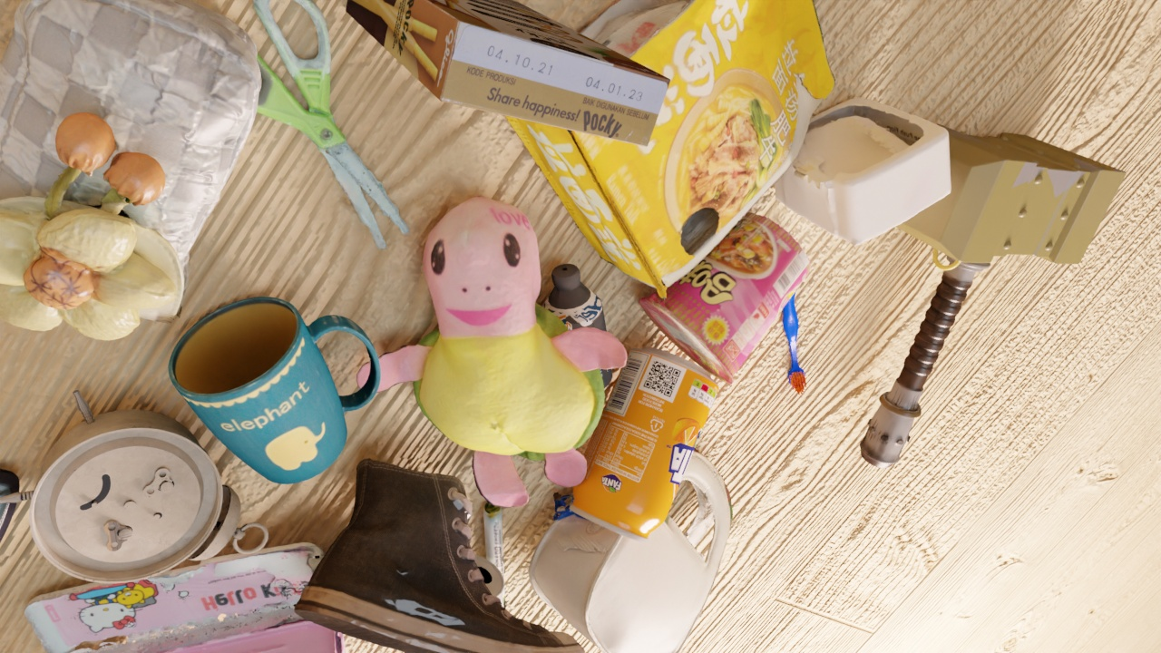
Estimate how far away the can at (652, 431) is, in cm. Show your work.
Opposite edges: (680, 357), (609, 528)
True size: about 14.8 cm
Size in the image = sqrt((680 - 609)^2 + (528 - 357)^2) = 185 px
Focal length: about 830 px
Depth = focal length * true size / size in the image = 830 * 14.8 / 185 = 66.4 cm
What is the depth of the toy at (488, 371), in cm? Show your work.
Opposite edges: (423, 248), (596, 427)
True size: about 17.5 cm
Size in the image = sqrt((596 - 423)^2 + (427 - 248)^2) = 249 px
Depth = focal length * true size / size in the image = 830 * 17.5 / 249 = 58.3 cm
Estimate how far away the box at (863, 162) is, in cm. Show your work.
Opposite edges: (775, 183), (951, 183)
True size: about 13.1 cm
Size in the image = 951 - 775 = 176 px
Depth = focal length * true size / size in the image = 830 * 13.1 / 176 = 61.8 cm
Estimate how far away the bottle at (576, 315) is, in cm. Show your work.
Opposite edges: (559, 264), (605, 386)
True size: about 9.9 cm
Size in the image = sqrt((605 - 559)^2 + (386 - 264)^2) = 130 px
Depth = focal length * true size / size in the image = 830 * 9.9 / 130 = 63.2 cm
